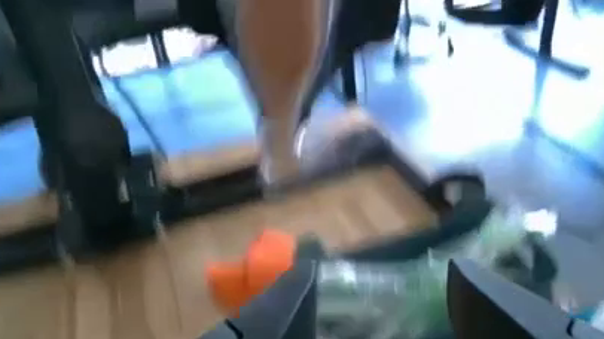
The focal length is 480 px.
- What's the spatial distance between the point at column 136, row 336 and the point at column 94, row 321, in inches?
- 2.1 inches
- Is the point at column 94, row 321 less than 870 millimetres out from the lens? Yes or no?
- yes
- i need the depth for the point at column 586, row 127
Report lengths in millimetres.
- 2288 millimetres
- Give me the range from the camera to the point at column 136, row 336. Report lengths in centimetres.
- 47.2 centimetres
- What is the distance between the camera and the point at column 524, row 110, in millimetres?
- 2514 millimetres
